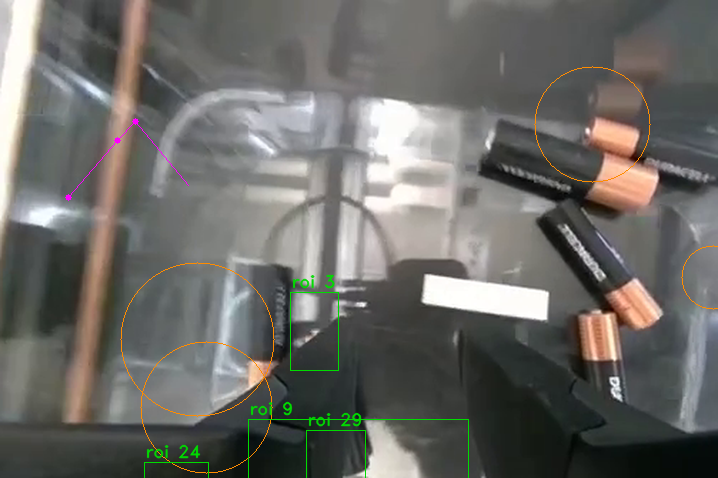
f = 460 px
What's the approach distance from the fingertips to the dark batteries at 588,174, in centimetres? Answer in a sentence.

Only counting the approach direction, the dark batteries at 588,174 is forward of the fingertip plane by 3.9 cm.

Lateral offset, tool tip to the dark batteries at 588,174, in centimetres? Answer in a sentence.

The lateral offset of the dark batteries at 588,174 from the gripper fingertips is 5.5 cm to the right.

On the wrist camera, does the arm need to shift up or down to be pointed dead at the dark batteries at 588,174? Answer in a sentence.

To be aimed dead at the dark batteries at 588,174, I should move in my camera view up.

